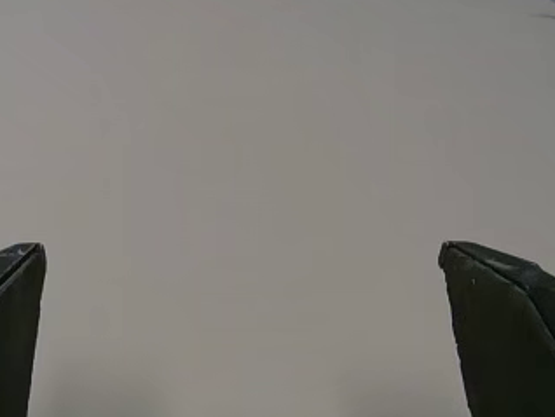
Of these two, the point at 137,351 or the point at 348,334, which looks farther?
the point at 348,334

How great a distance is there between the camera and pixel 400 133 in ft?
0.908

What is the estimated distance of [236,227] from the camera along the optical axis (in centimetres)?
21.3

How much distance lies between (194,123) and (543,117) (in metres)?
0.160

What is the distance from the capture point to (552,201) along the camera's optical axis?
0.872 ft

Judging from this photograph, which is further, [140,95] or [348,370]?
[140,95]

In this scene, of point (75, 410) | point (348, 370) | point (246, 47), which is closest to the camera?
point (75, 410)

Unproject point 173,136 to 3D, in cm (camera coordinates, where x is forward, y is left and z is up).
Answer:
(24.0, 3.7, 2.5)

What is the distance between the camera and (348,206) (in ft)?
0.769

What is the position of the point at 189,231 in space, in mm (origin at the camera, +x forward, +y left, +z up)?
(207, 27, -7)

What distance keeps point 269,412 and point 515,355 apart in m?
0.081

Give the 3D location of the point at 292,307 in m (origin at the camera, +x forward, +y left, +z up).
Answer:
(0.193, -0.004, -0.028)

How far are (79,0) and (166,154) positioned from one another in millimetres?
110

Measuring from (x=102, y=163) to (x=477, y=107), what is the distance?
170mm

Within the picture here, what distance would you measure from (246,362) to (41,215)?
0.246 ft

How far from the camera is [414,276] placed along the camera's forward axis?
0.707 feet

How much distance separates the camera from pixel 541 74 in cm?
34.9

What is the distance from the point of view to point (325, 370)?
18.0 cm

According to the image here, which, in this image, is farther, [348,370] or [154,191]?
[154,191]

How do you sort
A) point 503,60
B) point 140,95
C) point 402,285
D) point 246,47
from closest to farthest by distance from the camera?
point 402,285 → point 140,95 → point 246,47 → point 503,60

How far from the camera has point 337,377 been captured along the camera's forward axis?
0.179m

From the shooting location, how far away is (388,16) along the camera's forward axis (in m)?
0.360

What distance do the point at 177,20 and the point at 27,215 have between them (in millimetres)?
143
